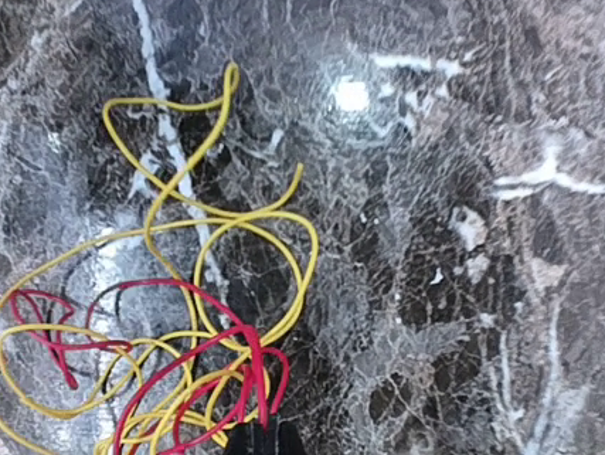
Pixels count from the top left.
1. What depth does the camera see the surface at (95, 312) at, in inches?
The range from the camera to the surface at (95, 312) is 7.1 in.
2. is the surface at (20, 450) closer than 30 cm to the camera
yes
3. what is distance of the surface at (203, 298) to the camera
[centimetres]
From the lens, the surface at (203, 298) is about 17.8 cm away.
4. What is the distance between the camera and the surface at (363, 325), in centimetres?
The range from the camera to the surface at (363, 325) is 17.4 cm.
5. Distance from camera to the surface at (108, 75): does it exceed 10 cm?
yes
